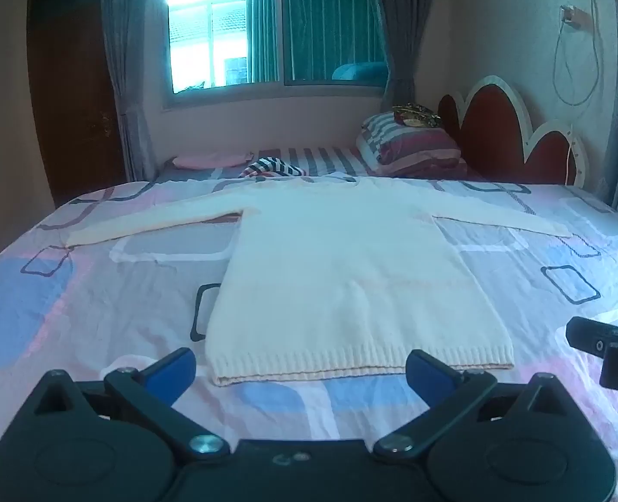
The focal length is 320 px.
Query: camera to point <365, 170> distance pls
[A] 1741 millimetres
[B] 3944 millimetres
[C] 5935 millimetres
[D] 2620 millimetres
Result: [A] 1741 millimetres
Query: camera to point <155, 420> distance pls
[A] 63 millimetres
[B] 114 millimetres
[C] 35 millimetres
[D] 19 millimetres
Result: [A] 63 millimetres
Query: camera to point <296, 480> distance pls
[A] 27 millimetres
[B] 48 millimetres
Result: [B] 48 millimetres
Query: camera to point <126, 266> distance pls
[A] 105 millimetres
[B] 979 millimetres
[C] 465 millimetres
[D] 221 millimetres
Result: [C] 465 millimetres
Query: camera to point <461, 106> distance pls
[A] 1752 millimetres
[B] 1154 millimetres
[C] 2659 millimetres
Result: [A] 1752 millimetres
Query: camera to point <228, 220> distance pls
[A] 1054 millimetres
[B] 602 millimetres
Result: [B] 602 millimetres
